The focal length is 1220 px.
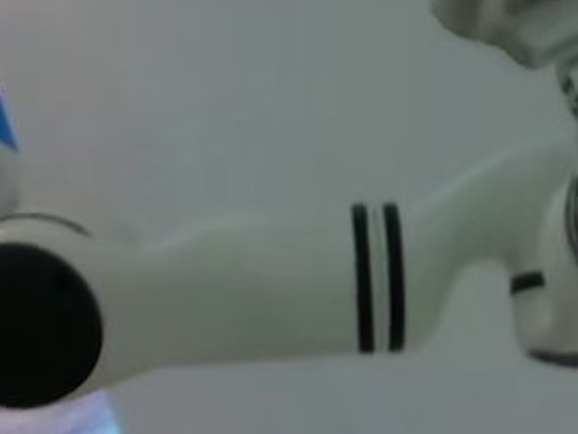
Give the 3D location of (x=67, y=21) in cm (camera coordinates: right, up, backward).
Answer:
(-13.5, 12.2, -79.1)

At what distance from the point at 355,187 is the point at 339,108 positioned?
50 millimetres

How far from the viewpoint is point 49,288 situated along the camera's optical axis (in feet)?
1.339

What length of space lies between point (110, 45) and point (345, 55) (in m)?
0.148

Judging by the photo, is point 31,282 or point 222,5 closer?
point 31,282

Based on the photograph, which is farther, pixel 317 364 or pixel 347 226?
pixel 317 364

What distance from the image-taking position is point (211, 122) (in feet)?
2.568

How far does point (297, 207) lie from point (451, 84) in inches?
4.92

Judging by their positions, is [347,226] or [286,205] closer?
[347,226]

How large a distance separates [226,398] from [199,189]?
138mm

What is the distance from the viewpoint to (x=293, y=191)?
779 millimetres

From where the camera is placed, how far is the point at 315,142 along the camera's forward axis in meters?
0.771

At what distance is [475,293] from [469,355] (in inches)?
1.63

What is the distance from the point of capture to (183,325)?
42.5 centimetres

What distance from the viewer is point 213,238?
0.432 metres

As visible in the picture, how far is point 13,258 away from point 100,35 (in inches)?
15.88

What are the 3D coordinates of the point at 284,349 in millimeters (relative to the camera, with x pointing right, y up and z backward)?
(-1, -48, -445)

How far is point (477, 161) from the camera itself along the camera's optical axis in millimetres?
749

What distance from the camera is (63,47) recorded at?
2.606 ft

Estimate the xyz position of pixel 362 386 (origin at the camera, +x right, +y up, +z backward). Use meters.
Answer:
(0.047, -0.110, -0.792)

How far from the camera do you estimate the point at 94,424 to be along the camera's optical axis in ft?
13.504
